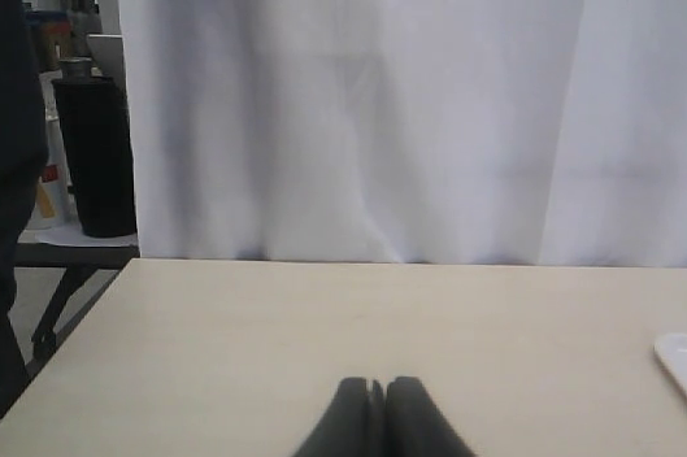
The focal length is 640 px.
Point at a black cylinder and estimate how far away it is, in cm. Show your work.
Position in the image: (88, 100)
Edge pixels: (86, 77), (113, 237)
Size in the image = sqrt((113 - 86)^2 + (237 - 77)^2) = 162 px
True size: about 19.9 cm
Distance from the camera = focal length * true size / size in the image = 640 * 19.9 / 162 = 78.6 cm
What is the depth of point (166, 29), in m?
0.57
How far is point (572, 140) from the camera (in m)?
0.64
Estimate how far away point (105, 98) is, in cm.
75.6
